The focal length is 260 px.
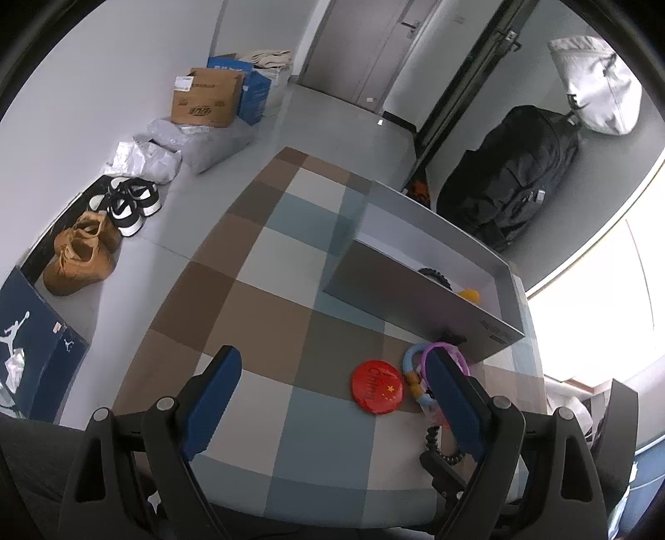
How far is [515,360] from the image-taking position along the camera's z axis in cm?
25.3

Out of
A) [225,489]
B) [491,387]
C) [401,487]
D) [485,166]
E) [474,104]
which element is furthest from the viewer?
[474,104]

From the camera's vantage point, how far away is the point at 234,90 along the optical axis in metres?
0.718

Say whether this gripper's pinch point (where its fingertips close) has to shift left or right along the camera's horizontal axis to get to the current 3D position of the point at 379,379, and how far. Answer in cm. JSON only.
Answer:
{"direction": "right", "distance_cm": 3.5}

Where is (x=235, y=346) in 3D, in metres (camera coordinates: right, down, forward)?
(-0.064, 0.042, 0.160)

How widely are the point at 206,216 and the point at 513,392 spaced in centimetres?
88.1

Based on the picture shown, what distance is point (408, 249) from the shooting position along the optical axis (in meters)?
0.270

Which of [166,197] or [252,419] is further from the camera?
[166,197]

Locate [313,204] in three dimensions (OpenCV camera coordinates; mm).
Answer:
(-20, -87, 270)

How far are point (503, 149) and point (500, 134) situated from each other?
0.066 m

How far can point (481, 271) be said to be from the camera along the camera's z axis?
0.849 ft

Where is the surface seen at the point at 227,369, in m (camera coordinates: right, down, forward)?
(-0.042, 0.035, 0.093)

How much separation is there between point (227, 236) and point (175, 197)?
29.11 inches

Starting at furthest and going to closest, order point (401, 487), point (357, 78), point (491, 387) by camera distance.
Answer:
point (357, 78) > point (491, 387) > point (401, 487)

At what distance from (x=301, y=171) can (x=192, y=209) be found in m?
0.618

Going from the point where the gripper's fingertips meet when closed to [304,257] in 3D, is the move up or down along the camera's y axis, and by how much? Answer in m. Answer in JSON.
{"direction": "up", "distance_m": 0.057}

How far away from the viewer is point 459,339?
20.8 cm

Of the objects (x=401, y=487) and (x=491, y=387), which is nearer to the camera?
(x=401, y=487)

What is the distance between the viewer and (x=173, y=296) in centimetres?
16.0

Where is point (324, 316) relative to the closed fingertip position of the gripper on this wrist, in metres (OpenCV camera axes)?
(-0.005, -0.009, 0.068)

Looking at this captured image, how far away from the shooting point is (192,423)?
6.1cm

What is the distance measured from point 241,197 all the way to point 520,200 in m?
0.543

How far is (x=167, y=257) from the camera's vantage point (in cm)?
61.9

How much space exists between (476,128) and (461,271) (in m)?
1.064

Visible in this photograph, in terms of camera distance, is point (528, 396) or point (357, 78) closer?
point (528, 396)

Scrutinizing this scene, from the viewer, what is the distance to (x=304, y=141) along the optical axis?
1.233m

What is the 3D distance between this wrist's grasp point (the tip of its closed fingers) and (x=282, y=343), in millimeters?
56
